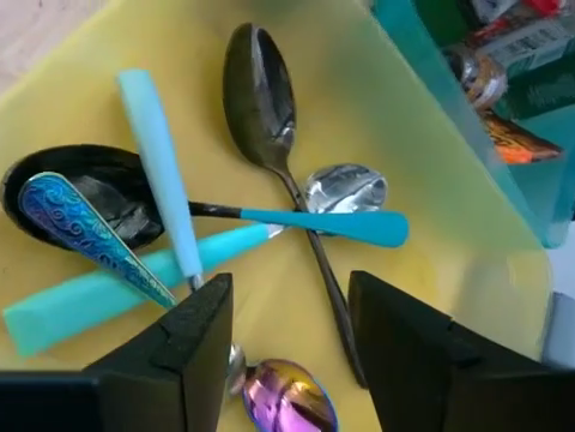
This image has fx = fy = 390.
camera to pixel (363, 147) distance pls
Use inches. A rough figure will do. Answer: 10 inches
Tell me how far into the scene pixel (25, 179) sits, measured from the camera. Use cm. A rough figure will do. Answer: 12 centimetres
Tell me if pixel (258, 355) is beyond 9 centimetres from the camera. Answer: yes
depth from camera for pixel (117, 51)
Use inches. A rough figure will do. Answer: 7 inches
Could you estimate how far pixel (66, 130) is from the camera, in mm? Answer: 151 millimetres
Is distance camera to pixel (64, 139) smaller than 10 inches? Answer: yes
